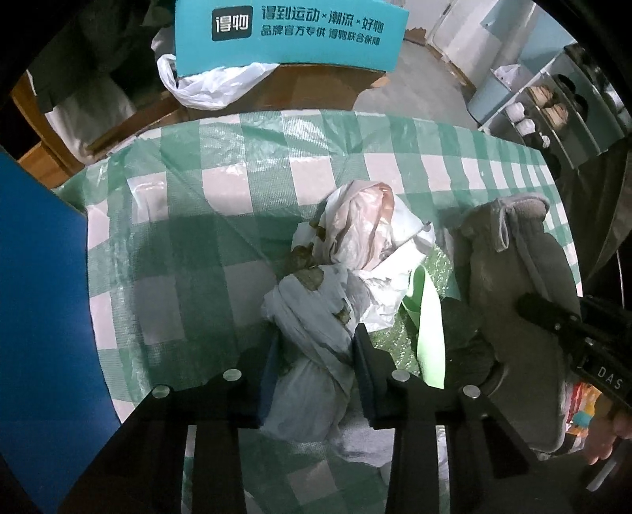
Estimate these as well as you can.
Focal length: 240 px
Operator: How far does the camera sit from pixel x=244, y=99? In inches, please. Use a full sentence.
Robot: Along the camera's viewing axis, pixel x=244, y=99 is 12.2 in out.
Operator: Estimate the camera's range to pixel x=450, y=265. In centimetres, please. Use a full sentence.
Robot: Relative to the camera, pixel x=450, y=265 sits at a depth of 17.4 cm.
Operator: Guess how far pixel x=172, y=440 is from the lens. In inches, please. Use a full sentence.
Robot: Relative to the camera, pixel x=172, y=440 sits at a depth of 1.9 in.
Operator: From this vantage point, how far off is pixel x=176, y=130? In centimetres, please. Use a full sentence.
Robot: The range from the camera to pixel x=176, y=130 is 12.9 cm.
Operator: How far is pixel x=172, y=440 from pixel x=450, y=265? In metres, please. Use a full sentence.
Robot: Pixel x=450, y=265 lies at a distance from pixel x=172, y=440 of about 0.204 m.
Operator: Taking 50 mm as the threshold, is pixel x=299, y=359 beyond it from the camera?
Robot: yes
